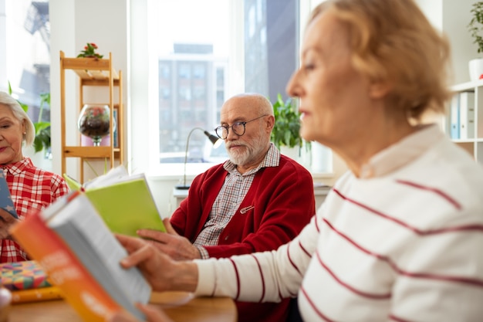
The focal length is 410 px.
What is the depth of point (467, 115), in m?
2.703
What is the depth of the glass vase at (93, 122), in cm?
281.6
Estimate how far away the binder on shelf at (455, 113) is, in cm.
280.3
